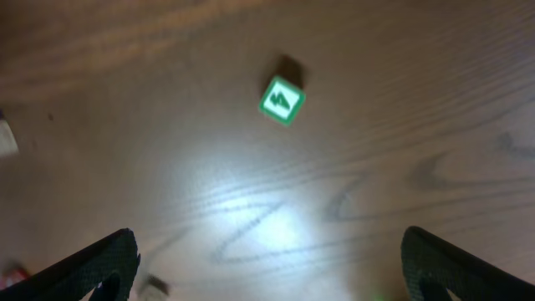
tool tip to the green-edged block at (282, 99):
147 mm
